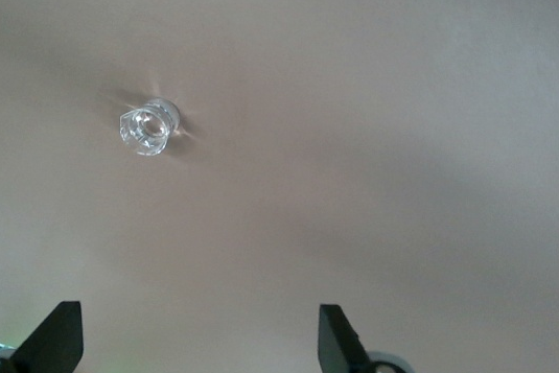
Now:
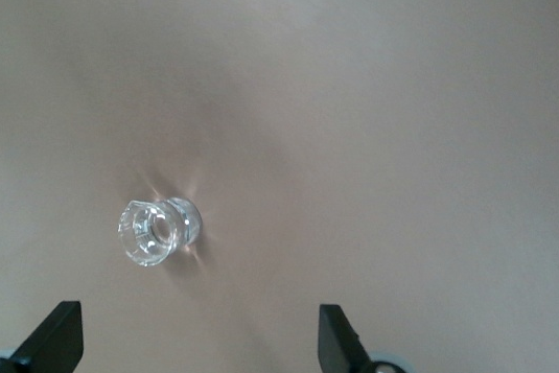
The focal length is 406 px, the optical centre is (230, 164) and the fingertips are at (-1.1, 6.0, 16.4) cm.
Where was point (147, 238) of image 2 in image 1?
[145, 139]
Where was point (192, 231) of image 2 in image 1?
[174, 116]
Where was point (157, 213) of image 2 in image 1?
[142, 119]
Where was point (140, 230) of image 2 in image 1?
[138, 136]
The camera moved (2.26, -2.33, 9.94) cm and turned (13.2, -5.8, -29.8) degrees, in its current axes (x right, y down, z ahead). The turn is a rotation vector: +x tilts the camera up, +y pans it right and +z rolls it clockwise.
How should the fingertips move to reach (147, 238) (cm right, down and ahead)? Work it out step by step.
In image 1: (145, 139)
Lens distortion: small
Without the rotation = (145, 139) rotated by (-13.2, 5.8, 29.8) degrees = (185, 200)
Parallax in x = 185 − 147 = 38 px
Pixels from centre = 185 − 230 = -45 px
Depth = (focal length × move right − pixels from centre × move ahead) / parallax = (406 × 2.26 − (-45) × 9.94) / 38 = (917.56 − (-447.3)) / 38 = 1364.86 / 38 = 35.9 cm
Right of the camera = (x − centre x) × depth / focal length = (147 − 230) × 35.9 / 406 = -7.3 cm
Down from the camera = (y − centre y) × depth / focal length = (238 − 164) × 35.9 / 406 = 6.5 cm
From the fingertips = (right, down, depth) − fingertips = (-7.3, 6.5, 35.9) − (-1.1, 6.0, 16.4) = (-6.2, 0.5, 19.5) cm
Between the fingers? no
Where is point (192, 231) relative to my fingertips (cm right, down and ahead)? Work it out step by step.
In image 1: (174, 116)
Lens distortion: small
Without the rotation = (174, 116) rotated by (-13.2, 5.8, 29.8) degrees = (221, 195)
Parallax in y = 195 − 231 = -36 px
Pixels from centre = 195 − 164 = 31 px
Depth = (focal length × move down − pixels from centre × move ahead) / parallax = (406 × (-2.33) − 31 × 9.94) / (-36) = (-945.98 − 308.14) / (-36) = -1254.12 / (-36) = 34.8 cm
Right of the camera = (x − centre x) × depth / focal length = (192 − 230) × 34.8 / 406 = -3.3 cm
Down from the camera = (y − centre y) × depth / focal length = (231 − 164) × 34.8 / 406 = 5.7 cm
From the fingertips = (right, down, depth) − fingertips = (-3.3, 5.7, 34.8) − (-1.1, 6.0, 16.4) = (-2.2, -0.3, 18.4) cm
Between the fingers? no
